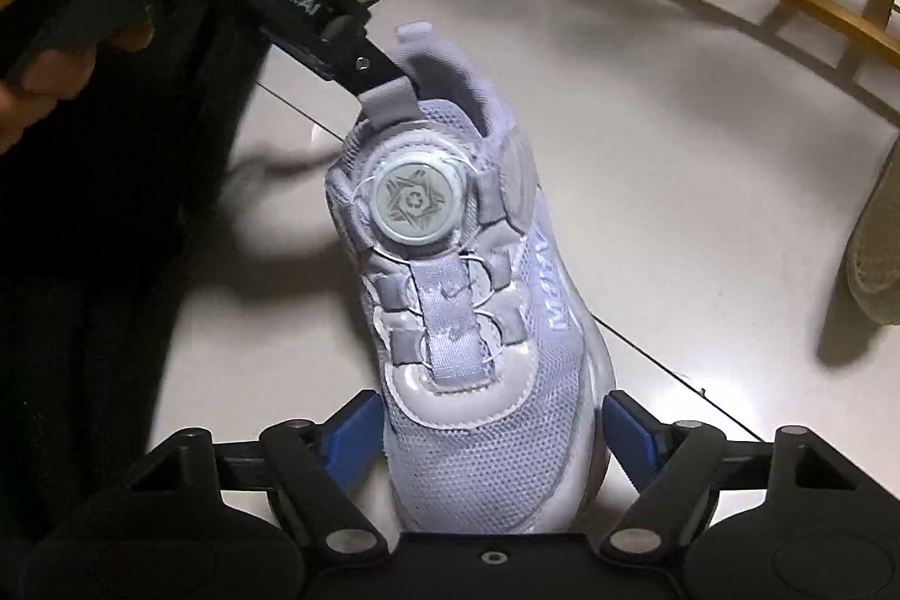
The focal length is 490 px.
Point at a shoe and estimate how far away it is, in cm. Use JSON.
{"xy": [495, 370], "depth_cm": 13.1}
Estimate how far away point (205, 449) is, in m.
0.076
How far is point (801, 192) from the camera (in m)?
0.227
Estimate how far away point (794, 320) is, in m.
0.198
